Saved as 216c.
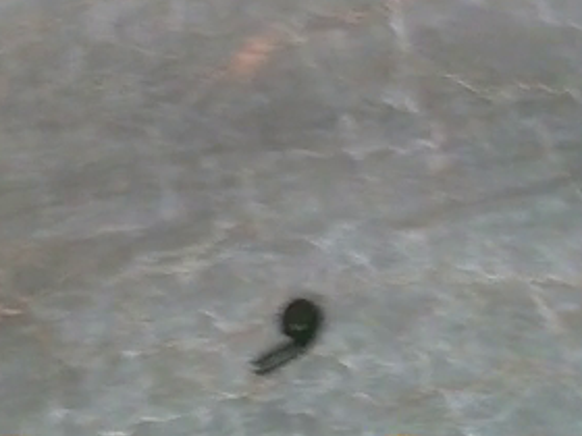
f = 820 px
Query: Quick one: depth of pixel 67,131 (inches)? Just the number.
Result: 13.9
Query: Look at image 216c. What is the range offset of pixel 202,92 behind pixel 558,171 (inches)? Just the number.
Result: 1.8
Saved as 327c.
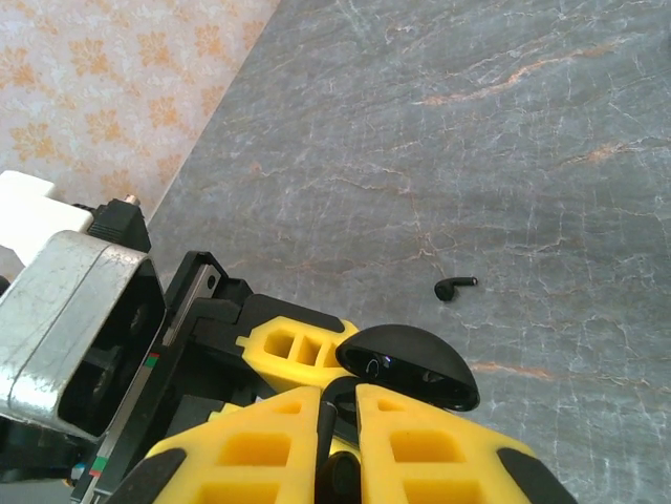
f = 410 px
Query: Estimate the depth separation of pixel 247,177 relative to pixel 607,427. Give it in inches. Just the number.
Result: 11.4
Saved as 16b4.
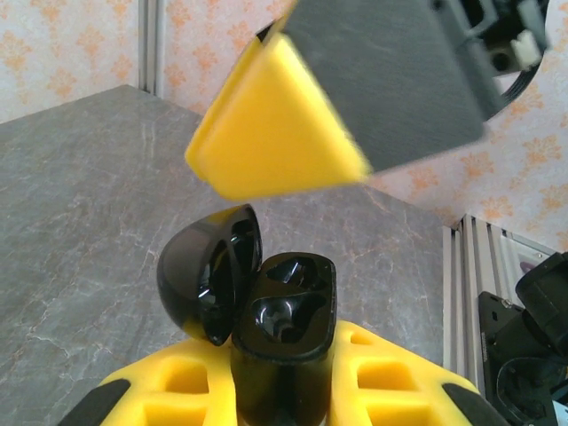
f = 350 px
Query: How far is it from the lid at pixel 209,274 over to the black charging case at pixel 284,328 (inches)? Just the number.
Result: 0.9
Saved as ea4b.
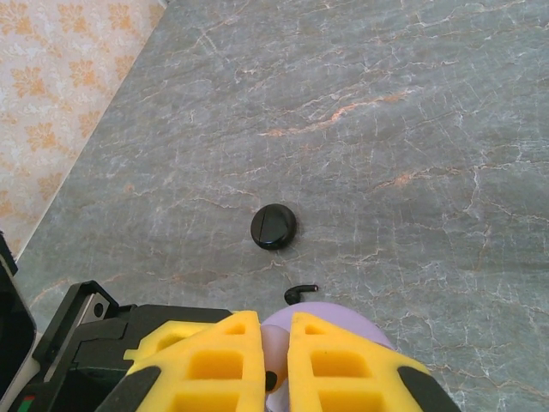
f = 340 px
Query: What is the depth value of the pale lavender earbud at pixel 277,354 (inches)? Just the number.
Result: 3.3
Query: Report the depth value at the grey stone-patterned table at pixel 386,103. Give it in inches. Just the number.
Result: 14.3
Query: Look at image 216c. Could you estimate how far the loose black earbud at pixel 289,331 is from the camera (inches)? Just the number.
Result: 12.0
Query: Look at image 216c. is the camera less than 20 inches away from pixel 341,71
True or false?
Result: True.
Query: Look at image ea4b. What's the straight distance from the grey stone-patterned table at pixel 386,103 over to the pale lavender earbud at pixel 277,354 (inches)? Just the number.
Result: 13.2
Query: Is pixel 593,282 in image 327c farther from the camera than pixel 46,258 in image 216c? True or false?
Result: False.
